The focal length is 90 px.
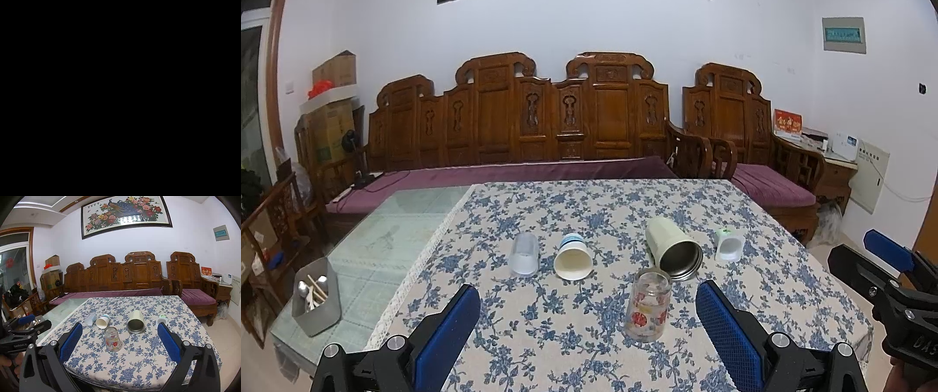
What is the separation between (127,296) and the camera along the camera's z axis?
1.316 meters

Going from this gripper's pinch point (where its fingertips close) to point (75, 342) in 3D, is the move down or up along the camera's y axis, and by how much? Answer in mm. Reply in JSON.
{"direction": "down", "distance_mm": 17}

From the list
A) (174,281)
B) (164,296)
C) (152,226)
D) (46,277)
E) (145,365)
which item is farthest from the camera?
(46,277)

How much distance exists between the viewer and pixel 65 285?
1976 mm

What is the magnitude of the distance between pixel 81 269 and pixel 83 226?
996 mm

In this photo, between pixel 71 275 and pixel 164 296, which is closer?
pixel 164 296

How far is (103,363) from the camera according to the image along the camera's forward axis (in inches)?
11.84

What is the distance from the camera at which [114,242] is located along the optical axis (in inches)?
58.95

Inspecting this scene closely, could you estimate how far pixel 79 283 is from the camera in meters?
1.858

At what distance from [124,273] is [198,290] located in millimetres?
1335

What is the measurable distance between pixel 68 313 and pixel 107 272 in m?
1.122

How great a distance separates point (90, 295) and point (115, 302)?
0.828m

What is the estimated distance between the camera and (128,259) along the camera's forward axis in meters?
1.533

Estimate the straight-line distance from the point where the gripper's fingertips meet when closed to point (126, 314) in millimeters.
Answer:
531

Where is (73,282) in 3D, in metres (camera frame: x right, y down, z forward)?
(-1.055, -0.338, 1.900)

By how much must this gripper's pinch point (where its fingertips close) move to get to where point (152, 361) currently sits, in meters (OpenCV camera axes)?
(0.124, 0.212, 0.153)

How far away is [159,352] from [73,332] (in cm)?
36.8

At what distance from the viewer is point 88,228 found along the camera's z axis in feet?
4.801

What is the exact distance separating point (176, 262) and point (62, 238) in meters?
2.635

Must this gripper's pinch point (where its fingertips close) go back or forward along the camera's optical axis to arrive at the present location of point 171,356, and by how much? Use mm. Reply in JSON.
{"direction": "back", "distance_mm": 59}

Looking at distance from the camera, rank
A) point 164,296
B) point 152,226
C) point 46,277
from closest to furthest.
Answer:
point 164,296 → point 152,226 → point 46,277

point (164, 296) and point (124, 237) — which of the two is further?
point (124, 237)

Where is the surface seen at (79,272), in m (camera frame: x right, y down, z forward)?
(-0.885, -0.555, 1.824)

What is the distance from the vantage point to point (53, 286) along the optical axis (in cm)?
171.1

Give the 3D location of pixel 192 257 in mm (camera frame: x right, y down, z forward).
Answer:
(1328, -734, 1175)

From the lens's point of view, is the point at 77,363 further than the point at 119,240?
No

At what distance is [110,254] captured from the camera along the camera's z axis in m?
1.594
